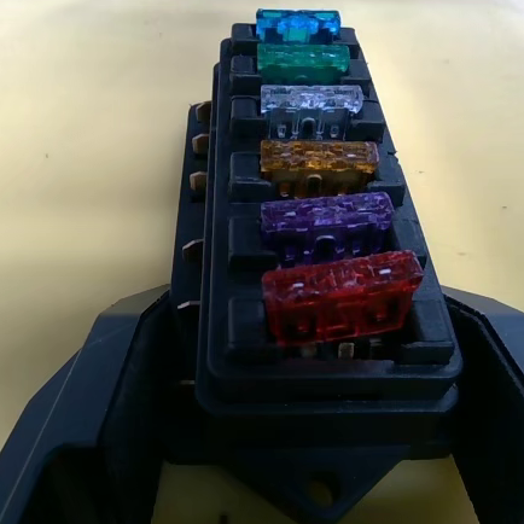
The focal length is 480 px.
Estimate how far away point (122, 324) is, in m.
0.072
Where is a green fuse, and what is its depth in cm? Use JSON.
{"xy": [284, 64], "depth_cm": 10.9}
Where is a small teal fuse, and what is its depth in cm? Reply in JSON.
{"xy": [278, 25], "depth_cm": 11.8}
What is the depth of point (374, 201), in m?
0.081
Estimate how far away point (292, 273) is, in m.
0.068
